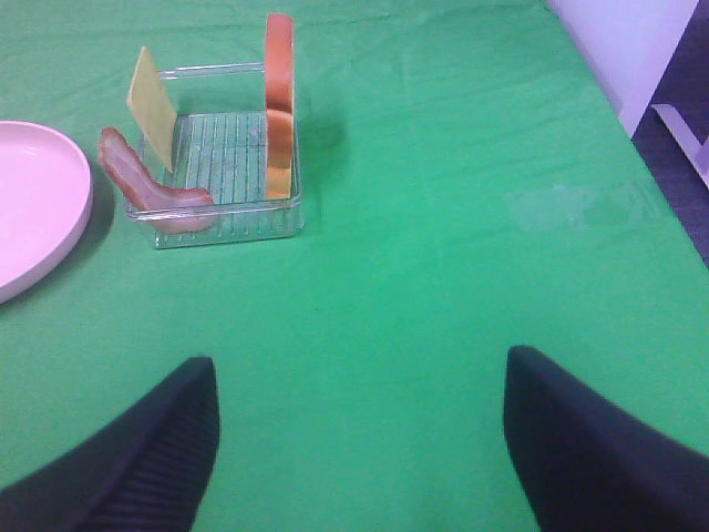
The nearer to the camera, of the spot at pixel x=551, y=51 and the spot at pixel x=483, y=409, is the spot at pixel x=483, y=409.
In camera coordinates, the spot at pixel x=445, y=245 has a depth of four hundred fifty millimetres.
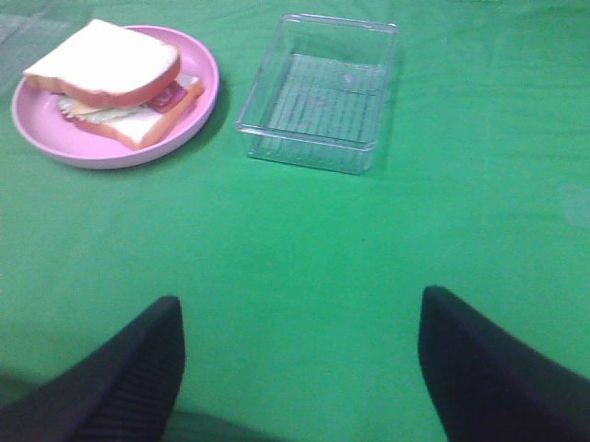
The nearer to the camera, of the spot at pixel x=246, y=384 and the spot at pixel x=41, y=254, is the spot at pixel x=246, y=384.
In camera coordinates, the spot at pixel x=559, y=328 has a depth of three hundred fifty-eight millimetres.
